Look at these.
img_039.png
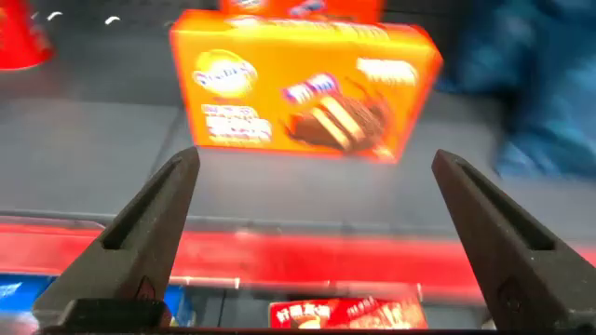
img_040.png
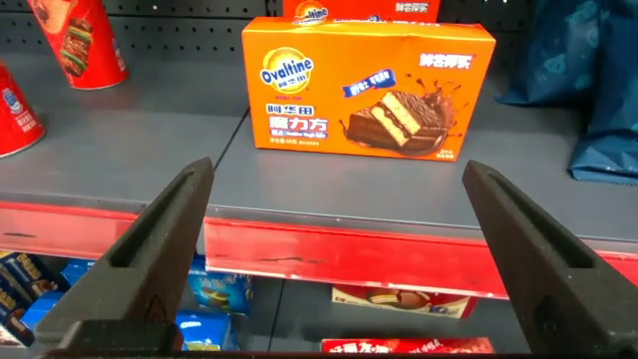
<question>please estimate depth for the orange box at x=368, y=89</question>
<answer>About 23.6 cm.</answer>
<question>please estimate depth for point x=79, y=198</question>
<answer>About 23.7 cm.</answer>
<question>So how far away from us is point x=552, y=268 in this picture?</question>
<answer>About 7.6 cm.</answer>
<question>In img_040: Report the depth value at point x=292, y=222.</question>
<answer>About 22.5 cm.</answer>
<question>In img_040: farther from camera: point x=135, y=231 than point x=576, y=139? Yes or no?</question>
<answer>No.</answer>
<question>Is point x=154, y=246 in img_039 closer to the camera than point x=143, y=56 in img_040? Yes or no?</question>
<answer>Yes.</answer>
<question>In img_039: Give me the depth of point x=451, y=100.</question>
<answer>About 33.9 cm.</answer>
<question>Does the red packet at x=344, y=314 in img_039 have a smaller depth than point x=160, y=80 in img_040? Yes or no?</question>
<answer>No.</answer>
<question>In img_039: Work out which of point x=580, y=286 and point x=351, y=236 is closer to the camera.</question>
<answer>Point x=580, y=286.</answer>
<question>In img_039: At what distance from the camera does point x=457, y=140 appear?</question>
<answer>About 29.1 cm.</answer>
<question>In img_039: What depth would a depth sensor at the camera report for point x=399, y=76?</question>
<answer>About 20.6 cm.</answer>
